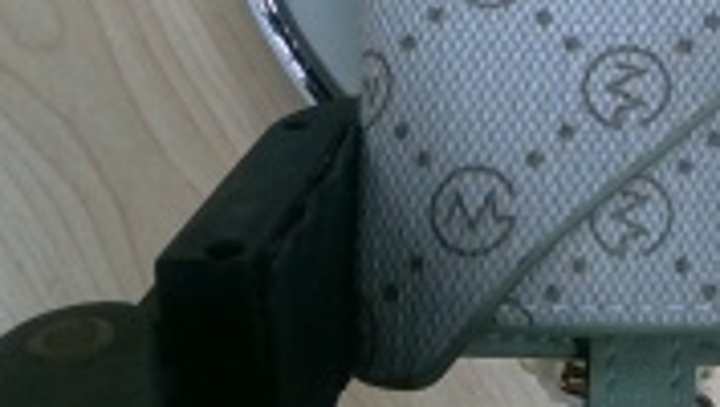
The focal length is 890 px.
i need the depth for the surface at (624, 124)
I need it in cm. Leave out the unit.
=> 8.1
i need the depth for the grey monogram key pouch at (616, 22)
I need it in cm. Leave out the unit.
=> 8.1
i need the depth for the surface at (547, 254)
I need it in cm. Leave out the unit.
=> 8.3
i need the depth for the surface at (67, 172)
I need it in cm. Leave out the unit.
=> 19.5
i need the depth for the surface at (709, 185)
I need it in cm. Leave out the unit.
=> 8.0
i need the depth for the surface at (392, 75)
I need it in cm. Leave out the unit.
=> 8.7
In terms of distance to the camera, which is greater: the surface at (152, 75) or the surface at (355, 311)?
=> surface at (152, 75)
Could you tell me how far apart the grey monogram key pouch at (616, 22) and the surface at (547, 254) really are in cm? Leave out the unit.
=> 2.3
